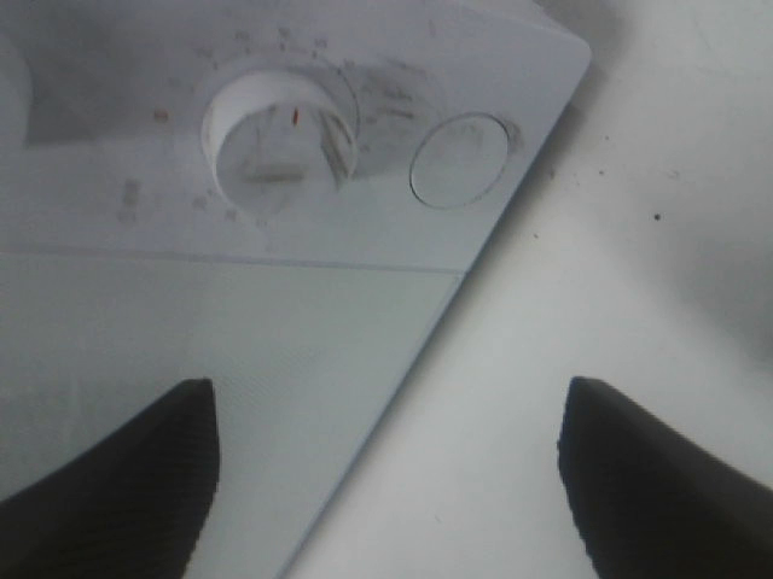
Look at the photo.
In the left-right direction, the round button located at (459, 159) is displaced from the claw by 2.5cm right.
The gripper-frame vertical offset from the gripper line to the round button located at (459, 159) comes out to 3.5cm up.
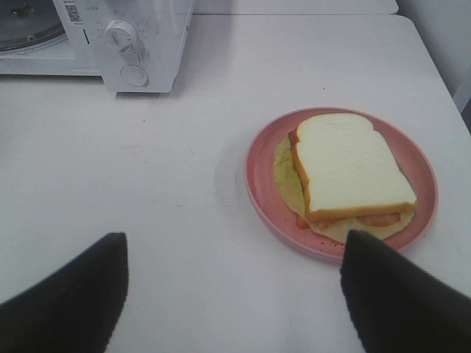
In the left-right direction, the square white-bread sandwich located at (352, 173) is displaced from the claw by 12.7cm right.
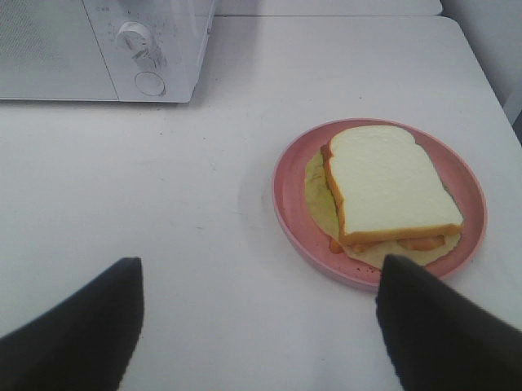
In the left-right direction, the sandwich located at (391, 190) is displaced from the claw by 12.8cm right.
